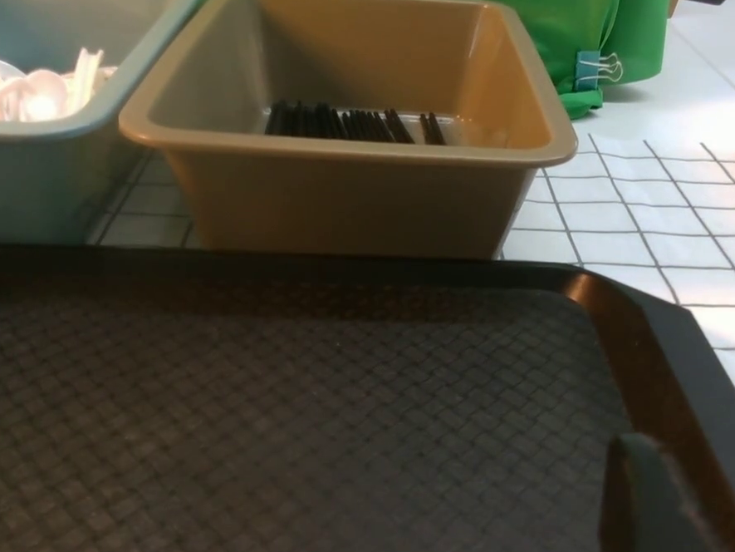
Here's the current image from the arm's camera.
(1) How far does pixel (695,210) sit from pixel (187,356) in meters? Answer in a sentence.
Solution: Taking depth into account, pixel (187,356) and pixel (695,210) are 0.359 metres apart.
(2) How far off is pixel (187,356) from whoever took this picture in meters? Answer in a sentence.
Solution: The photo places pixel (187,356) at a depth of 0.369 metres.
(3) Distance from pixel (321,369) to pixel (105,209) in meters? Answer in a sentence.
Solution: The distance of pixel (105,209) from pixel (321,369) is about 0.204 metres.
(4) What's the distance to pixel (4,319) from the camera position in meters? Answer in a sentence.
Solution: From the lens, pixel (4,319) is about 0.392 metres away.
(5) Find the distance between pixel (4,319) and pixel (639,86). (in meters) Answer in a sentence.
Solution: distance from pixel (4,319) to pixel (639,86) is roughly 0.603 metres
(6) What's the depth to pixel (324,370) in meters? Answer in a sentence.
Solution: The distance between the camera and pixel (324,370) comes out to 0.361 metres.
(7) how about pixel (639,86), is it farther than 0.3 metres from the camera
Solution: Yes
(8) Pixel (321,369) is how far from the camera in meters? Answer in a sentence.
Solution: Looking through the camera, pixel (321,369) is about 0.362 metres away.
